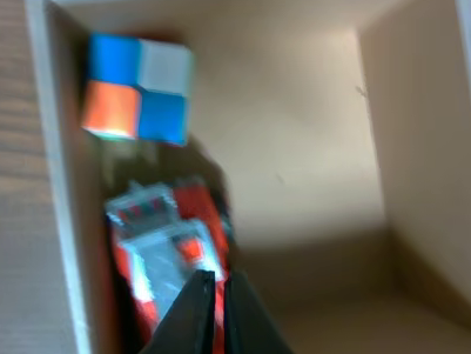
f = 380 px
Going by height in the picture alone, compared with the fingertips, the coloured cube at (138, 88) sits higher.
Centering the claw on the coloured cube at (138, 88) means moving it 37 millimetres left and 17 millimetres up.
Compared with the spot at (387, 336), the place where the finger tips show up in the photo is higher.
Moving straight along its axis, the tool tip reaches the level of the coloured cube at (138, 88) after 117 millimetres.
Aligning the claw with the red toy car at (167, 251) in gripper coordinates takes 19 millimetres left and 37 millimetres down.
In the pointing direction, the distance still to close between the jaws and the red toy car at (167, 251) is 59 millimetres.
